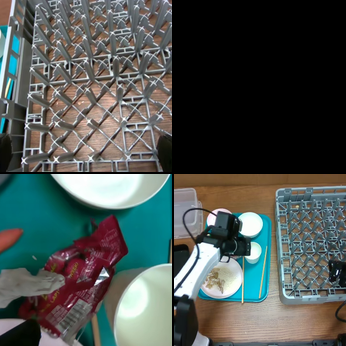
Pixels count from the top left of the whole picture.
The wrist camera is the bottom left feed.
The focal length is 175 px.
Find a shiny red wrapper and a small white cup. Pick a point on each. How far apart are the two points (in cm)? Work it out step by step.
Shiny red wrapper: at (82, 282), depth ≈ 16.4 cm
Small white cup: at (162, 311), depth ≈ 16.6 cm
Offset in the image plane ≈ 8.1 cm
Depth offset = 16.6 − 16.4 = 0.2 cm
Straight-line distance = √(offset in the image plane² + depth offset²) = √(8.1² + 0.2²) = 8.1 cm
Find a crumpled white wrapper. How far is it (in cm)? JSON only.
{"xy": [12, 287], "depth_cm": 14.8}
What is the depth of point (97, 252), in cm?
15.9
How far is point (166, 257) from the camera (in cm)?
21.0
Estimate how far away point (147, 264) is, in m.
0.205
